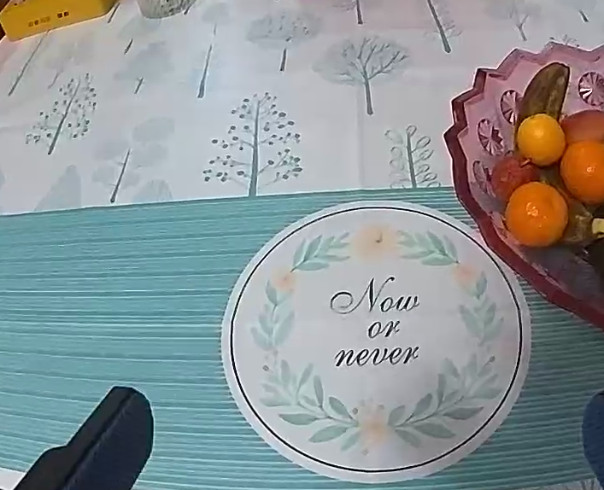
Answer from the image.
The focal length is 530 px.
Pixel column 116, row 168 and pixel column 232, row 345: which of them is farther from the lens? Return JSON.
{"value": "pixel column 116, row 168"}
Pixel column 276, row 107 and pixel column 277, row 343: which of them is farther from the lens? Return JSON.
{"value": "pixel column 276, row 107"}
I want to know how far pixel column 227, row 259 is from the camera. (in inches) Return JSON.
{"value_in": 15.3}
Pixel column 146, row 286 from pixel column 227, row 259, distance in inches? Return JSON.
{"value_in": 2.6}
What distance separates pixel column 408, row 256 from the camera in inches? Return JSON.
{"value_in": 14.5}
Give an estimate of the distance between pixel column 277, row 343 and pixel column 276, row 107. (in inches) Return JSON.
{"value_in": 9.3}
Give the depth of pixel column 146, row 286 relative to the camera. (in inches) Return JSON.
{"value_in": 15.1}
